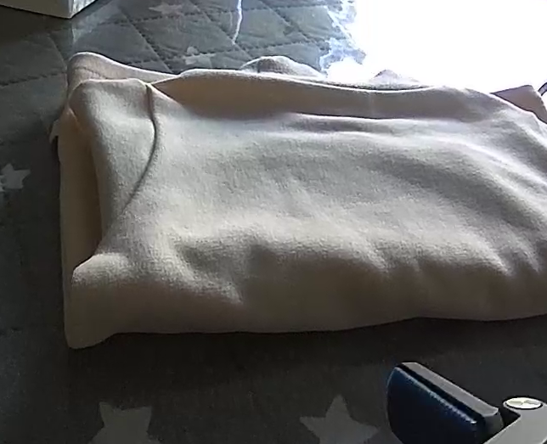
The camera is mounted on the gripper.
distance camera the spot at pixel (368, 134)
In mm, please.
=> 281 mm.
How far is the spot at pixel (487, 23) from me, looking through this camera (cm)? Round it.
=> 53 cm.
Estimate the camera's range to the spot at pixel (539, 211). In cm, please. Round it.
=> 26 cm.
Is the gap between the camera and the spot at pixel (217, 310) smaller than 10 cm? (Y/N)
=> N.
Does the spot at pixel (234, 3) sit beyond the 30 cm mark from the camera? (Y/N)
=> Y.
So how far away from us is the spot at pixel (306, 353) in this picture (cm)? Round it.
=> 22 cm.
